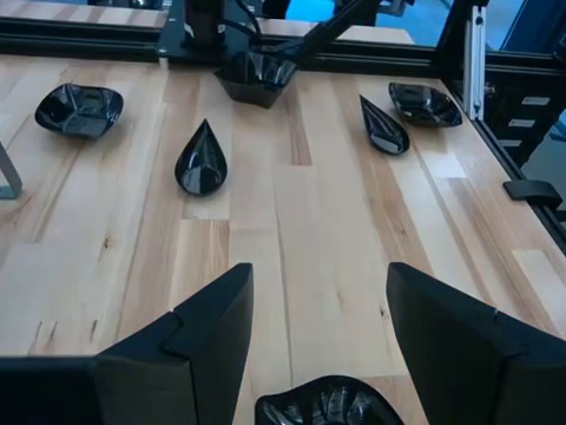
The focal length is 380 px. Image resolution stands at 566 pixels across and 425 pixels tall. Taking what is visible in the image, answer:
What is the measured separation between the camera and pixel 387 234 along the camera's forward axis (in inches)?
14.08

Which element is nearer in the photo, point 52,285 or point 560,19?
point 52,285

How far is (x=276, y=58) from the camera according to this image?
1.657 feet

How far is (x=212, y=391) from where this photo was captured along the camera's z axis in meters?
0.070

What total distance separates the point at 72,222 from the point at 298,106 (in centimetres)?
29.9

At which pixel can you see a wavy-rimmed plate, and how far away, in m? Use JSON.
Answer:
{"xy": [329, 405], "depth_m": 0.223}

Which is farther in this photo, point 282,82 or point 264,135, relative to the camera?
point 282,82

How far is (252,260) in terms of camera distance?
323 millimetres

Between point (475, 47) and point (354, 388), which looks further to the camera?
point (475, 47)

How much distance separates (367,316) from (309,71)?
397mm

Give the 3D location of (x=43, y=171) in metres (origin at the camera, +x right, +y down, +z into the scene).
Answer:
(-0.233, -0.040, 0.371)

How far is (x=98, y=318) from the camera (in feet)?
0.905

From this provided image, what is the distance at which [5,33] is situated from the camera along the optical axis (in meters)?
0.530

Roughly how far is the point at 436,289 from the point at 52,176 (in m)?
0.386

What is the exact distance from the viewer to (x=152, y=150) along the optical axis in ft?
1.339

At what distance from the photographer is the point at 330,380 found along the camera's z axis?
235 millimetres

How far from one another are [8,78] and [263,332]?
18.14 inches

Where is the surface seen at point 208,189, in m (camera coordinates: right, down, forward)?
(-0.071, -0.022, 0.367)
